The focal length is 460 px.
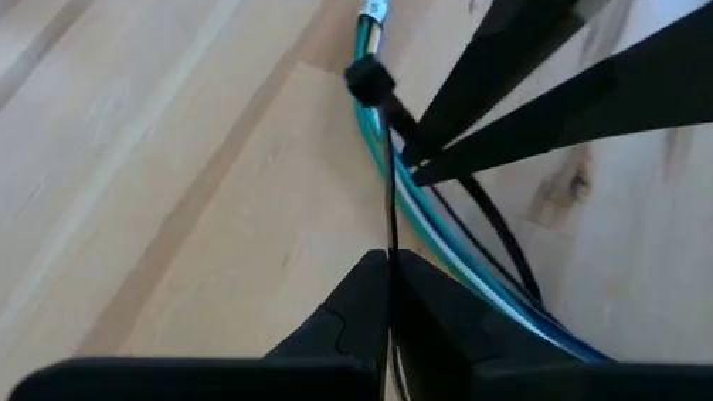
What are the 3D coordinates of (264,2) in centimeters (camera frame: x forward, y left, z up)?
(22.3, 4.6, 9.8)

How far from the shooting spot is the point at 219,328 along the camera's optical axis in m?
0.163

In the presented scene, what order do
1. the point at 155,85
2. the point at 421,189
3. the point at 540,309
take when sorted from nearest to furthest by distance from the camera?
the point at 540,309 < the point at 421,189 < the point at 155,85

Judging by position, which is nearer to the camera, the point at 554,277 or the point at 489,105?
the point at 489,105

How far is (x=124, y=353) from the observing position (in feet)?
0.527

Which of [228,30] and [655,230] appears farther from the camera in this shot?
[228,30]

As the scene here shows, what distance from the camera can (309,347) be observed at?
61 mm

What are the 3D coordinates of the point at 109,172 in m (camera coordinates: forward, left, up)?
(0.190, 0.105, 0.012)

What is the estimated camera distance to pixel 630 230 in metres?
0.170

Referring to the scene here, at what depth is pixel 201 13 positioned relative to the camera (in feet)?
0.730

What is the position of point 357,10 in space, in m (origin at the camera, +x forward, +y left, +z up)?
(0.218, 0.000, 0.091)

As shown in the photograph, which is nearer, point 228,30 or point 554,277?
point 554,277

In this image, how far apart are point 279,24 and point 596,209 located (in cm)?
15.9

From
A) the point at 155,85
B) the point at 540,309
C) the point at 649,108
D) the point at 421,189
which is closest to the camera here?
the point at 649,108

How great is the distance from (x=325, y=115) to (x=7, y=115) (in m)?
0.148

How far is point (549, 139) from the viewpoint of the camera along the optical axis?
3.94 inches

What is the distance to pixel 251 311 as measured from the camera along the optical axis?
0.541ft

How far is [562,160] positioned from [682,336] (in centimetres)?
7.2

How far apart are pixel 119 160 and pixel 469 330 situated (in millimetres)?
175

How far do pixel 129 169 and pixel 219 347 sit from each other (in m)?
0.086

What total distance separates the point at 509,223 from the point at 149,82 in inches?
6.63

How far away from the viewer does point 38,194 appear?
0.187 meters

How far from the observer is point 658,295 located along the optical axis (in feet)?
0.528
